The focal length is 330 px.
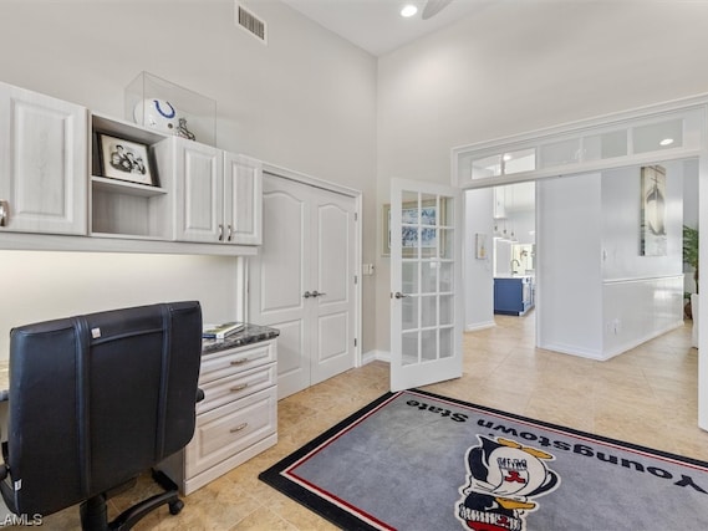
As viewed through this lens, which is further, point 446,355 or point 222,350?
point 446,355

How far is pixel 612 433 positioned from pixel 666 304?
4.96m

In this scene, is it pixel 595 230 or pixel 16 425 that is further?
pixel 595 230

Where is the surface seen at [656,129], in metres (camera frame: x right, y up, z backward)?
(2.56, 1.15, -2.79)

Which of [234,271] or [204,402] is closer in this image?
[204,402]

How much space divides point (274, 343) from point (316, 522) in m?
1.09

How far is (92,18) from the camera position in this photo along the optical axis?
6.83 feet

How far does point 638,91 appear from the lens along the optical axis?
2.81 m

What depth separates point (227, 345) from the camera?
2052 mm

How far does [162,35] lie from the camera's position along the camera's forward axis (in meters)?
2.40

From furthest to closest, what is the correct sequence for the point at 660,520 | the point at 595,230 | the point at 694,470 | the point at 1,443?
the point at 595,230 → the point at 694,470 → the point at 660,520 → the point at 1,443

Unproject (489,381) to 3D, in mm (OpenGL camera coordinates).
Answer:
(1471, -1255, -3591)

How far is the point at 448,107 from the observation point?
152 inches

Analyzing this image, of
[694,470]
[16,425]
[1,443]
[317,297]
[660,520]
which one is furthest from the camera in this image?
[317,297]

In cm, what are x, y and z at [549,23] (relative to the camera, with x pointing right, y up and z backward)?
(191, 237, -323)

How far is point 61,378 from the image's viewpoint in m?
1.05

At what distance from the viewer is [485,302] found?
21.5ft

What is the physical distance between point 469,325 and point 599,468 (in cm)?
423

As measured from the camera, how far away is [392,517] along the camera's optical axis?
5.54ft

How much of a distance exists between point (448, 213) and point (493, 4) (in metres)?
2.24

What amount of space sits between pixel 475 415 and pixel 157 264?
2730 mm

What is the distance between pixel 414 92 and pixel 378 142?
728 millimetres

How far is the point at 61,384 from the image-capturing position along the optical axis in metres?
1.06
